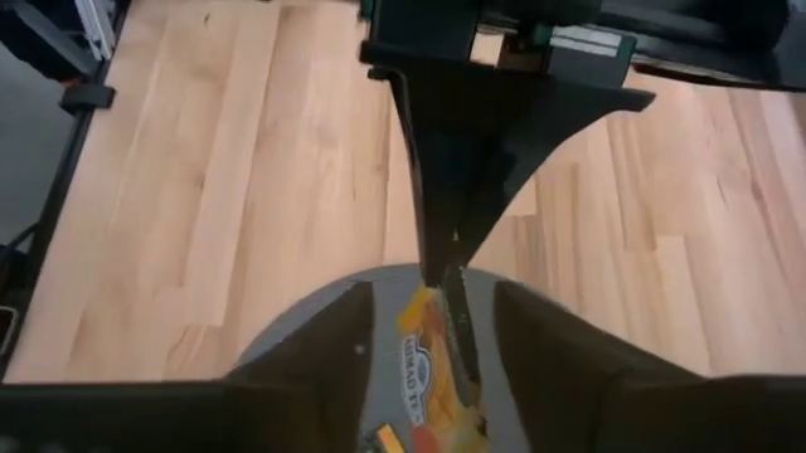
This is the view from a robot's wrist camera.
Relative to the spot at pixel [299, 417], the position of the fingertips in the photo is higher.
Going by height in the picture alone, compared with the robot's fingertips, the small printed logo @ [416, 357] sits lower.
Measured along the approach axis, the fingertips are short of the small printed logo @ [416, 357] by 2.4 centimetres.
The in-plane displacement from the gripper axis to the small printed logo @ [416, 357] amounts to 0.5 centimetres to the left and 3.8 centimetres down.
